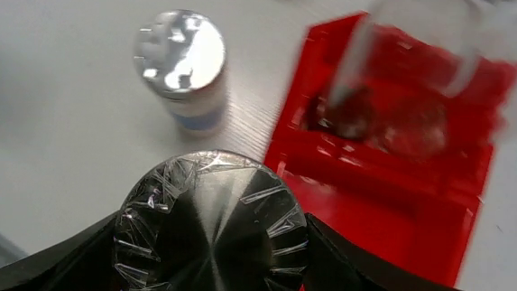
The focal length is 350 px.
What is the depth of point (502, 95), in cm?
28.6
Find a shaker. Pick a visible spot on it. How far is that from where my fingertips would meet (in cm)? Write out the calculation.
Where the fingertips would meet: pixel (214, 220), depth: about 14.9 cm
Shaker: pixel (180, 49), depth: about 22.7 cm
Ahead = object depth - fingertip depth = 22.7 - 14.9 = 7.8 cm
Right of the fingertips: about -2.6 cm
Down from the fingertips: about -10.1 cm
Total distance = sqrt(ahead^2 + right^2 + down^2) = sqrt(7.8^2 + (-2.6)^2 + (-10.1)^2) = 13.0 cm
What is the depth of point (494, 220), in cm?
35.8
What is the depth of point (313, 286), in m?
0.12
